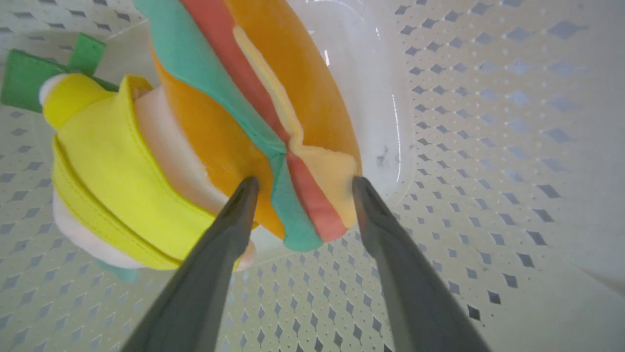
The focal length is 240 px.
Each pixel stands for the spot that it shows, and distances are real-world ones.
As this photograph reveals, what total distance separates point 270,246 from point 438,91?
0.176m

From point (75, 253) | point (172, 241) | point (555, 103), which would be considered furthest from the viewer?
point (75, 253)

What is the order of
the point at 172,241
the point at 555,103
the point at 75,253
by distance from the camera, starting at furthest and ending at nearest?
the point at 75,253 → the point at 172,241 → the point at 555,103

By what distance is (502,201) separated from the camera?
119 millimetres

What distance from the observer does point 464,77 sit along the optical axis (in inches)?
4.67

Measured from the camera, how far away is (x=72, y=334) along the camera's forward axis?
0.468 feet

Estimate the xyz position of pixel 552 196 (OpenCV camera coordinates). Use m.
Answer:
(0.103, 0.011, 0.096)

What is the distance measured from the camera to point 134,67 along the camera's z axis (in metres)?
0.162

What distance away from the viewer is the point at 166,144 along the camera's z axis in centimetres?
9.8

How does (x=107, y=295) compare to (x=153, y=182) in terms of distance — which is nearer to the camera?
(x=153, y=182)

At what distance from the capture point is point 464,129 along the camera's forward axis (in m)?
0.132

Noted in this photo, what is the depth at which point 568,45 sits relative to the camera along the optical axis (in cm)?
7.2

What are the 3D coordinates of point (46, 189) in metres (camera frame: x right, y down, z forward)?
(-0.177, 0.013, 0.153)

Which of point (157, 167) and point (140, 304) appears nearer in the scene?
point (157, 167)

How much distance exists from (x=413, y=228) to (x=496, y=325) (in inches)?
2.91

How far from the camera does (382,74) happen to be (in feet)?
0.563

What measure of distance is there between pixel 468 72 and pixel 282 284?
7.37 inches

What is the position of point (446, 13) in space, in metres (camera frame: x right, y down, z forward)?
(0.066, -0.075, 0.111)

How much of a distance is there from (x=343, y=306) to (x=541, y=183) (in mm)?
132

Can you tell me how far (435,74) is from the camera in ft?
0.449

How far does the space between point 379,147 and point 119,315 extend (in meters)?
0.233

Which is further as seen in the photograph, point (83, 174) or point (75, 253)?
point (75, 253)

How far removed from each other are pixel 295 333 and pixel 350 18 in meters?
0.214
